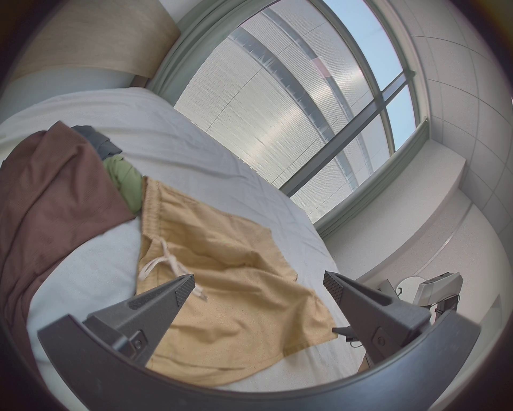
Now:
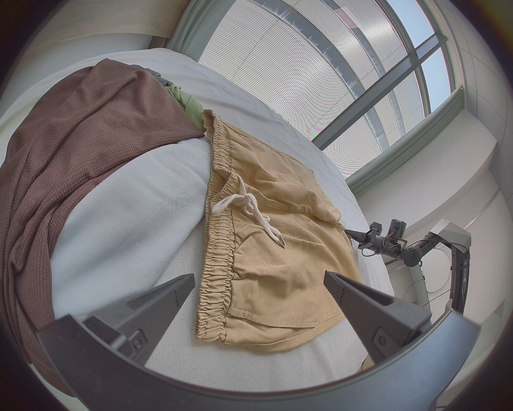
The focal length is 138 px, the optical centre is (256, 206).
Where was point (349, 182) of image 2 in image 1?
[318, 225]
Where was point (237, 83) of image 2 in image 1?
[211, 129]
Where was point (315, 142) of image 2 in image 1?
[285, 188]
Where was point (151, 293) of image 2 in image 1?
on the gripper
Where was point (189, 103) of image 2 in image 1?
[127, 178]
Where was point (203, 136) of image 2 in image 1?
[132, 218]
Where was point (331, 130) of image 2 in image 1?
[299, 177]
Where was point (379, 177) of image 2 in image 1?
[349, 217]
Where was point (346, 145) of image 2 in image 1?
[315, 190]
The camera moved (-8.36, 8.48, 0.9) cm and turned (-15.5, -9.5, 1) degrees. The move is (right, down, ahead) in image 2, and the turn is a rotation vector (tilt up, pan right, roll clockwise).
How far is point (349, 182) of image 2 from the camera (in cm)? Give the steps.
Match in image 1: (318, 225)
Lens distortion: too large to triangulate
Depth ≈ 157.7 cm
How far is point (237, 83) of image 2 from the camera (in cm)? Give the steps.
Match in image 1: (211, 129)
Lens distortion: too large to triangulate
Depth ≈ 86.9 cm
